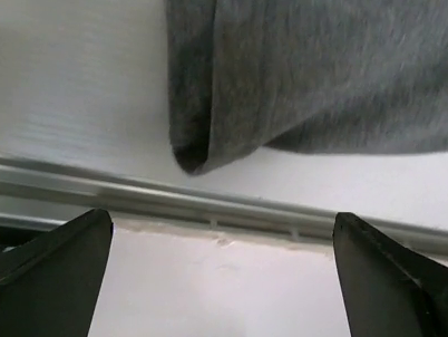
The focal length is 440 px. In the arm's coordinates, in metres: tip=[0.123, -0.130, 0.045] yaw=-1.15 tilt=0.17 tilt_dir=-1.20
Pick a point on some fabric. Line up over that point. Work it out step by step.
Fabric: pixel (367, 27)
Going straight down, the gripper lands at: (209, 156)
Gap right in the picture ≈ 0.055 m
Gap up in the picture ≈ 0.047 m
Picture right, in the arm's axes = (cos(yaw), sin(yaw)) = (cos(-1.15), sin(-1.15)) = (0.408, -0.913)
Picture up, in the arm's axes = (-sin(yaw), cos(yaw)) = (0.913, 0.408)
Move = gap right × picture right + gap up × picture up = 0.055 × (0.408, -0.913) + 0.047 × (0.913, 0.408) = (0.065, -0.031) m
Target = tip + move = (0.123, -0.130) + (0.065, -0.031) = (0.188, -0.161) m
Length of the move = √(0.065² + (-0.031)²) = 0.072 m
Already lined up (within 0.02 m)? 0.072 ≥ 0.02, so no
